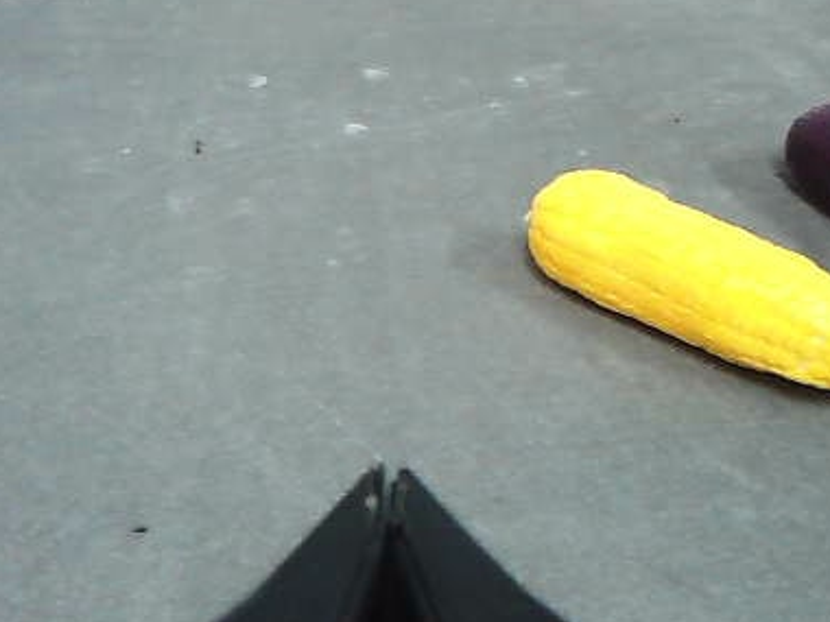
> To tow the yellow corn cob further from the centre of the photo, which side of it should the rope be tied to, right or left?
Right
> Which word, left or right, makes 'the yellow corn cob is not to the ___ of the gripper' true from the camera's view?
Left
